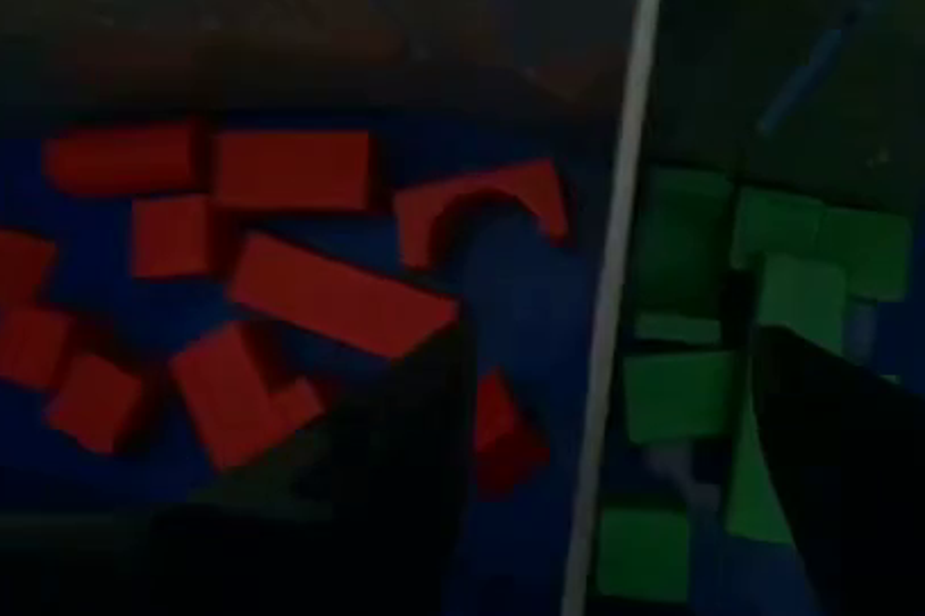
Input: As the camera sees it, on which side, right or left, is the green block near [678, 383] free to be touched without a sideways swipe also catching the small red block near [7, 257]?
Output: Right.
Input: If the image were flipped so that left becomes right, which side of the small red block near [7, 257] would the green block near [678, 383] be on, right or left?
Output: Left.
